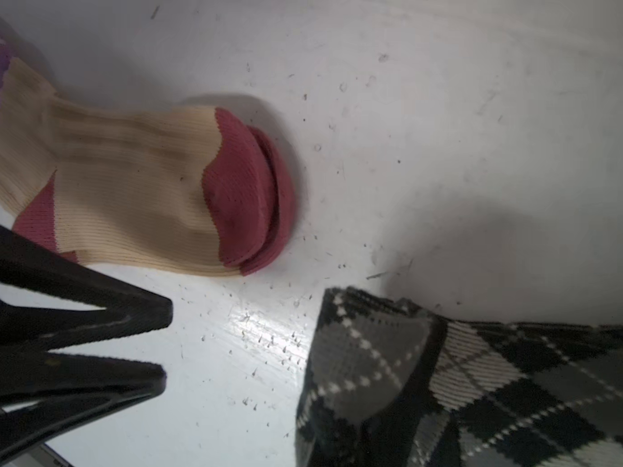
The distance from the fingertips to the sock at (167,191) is 15 centimeters.
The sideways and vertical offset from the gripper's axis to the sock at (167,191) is 9 centimeters to the left and 5 centimeters up.
